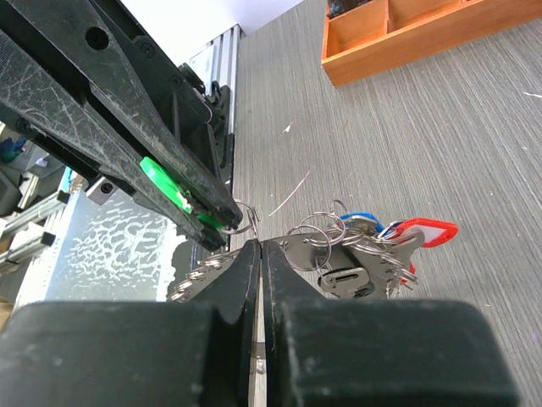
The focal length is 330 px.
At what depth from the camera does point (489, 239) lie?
0.289 m

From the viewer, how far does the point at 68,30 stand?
0.113 m

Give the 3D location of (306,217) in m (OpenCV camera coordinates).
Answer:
(0.048, 0.012, 0.406)

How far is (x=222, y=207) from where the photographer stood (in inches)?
4.36

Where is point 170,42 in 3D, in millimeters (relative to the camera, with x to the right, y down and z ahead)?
(-228, -391, 786)

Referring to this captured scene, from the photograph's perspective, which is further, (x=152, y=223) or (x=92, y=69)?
(x=152, y=223)

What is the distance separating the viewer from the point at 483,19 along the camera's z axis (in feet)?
1.205

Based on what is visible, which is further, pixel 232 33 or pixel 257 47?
pixel 232 33

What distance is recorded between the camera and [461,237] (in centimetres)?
30.2

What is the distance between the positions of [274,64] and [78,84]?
0.526 m

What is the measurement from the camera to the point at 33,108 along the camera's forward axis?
11.4cm

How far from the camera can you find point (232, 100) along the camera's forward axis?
61.7 cm

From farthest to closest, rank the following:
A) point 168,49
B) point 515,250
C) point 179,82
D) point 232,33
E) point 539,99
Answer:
point 168,49
point 232,33
point 539,99
point 515,250
point 179,82

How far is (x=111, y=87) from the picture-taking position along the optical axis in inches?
4.52

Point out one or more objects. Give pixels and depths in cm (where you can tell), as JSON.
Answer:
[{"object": "keys", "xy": [364, 246]}, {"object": "green key", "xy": [165, 180], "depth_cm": 10.3}]

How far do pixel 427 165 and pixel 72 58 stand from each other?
1.104 feet

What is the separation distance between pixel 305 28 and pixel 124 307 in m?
0.662
